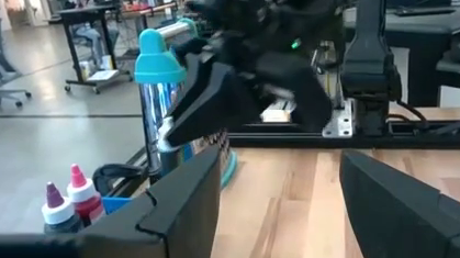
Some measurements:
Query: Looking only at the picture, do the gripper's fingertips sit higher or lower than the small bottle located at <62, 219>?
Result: In the picture, the gripper's fingertips appear higher than the small bottle located at <62, 219>.
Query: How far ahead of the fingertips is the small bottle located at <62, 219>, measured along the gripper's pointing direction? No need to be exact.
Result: Roughly 8 in.
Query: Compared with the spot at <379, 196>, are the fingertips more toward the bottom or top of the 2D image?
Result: The fingertips are closer to the top edge than the spot at <379, 196>.
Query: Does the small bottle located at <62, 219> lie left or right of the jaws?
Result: Easy: left.
